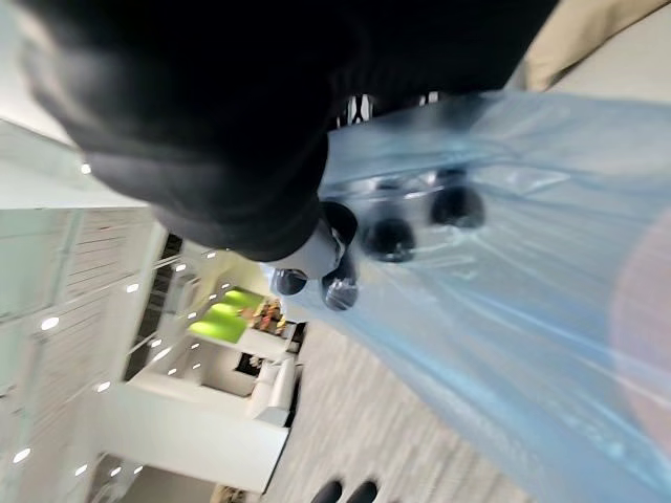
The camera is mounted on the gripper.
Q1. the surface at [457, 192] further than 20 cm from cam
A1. no

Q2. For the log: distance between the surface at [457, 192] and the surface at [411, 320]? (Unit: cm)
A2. Around 8.1 cm, point to point.

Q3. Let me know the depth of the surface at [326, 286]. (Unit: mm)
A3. It's about 118 mm away.

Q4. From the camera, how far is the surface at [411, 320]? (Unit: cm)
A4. 16.7 cm, roughly.

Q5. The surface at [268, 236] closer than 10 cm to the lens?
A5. yes

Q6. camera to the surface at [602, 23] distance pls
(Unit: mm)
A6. Its depth is about 546 mm.

